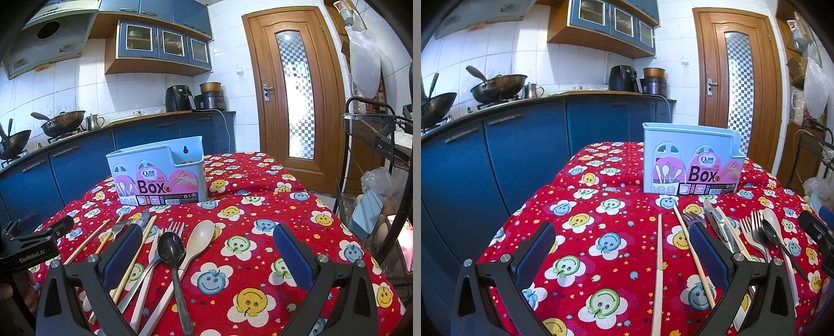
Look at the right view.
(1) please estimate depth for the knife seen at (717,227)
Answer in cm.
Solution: About 17.2 cm
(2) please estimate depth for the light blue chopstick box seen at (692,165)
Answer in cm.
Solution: About 22.9 cm
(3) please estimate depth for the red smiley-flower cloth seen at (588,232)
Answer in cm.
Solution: About 18.2 cm
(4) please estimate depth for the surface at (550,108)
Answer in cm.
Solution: About 58.5 cm
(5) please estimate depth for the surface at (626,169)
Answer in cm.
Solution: About 34.5 cm
